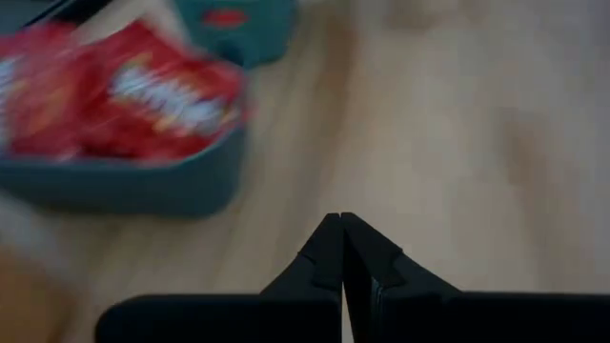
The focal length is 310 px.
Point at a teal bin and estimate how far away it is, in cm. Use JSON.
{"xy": [249, 24], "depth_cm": 23.6}
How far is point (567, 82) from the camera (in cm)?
25.6
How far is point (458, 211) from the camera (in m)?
0.18
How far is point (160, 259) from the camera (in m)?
0.16
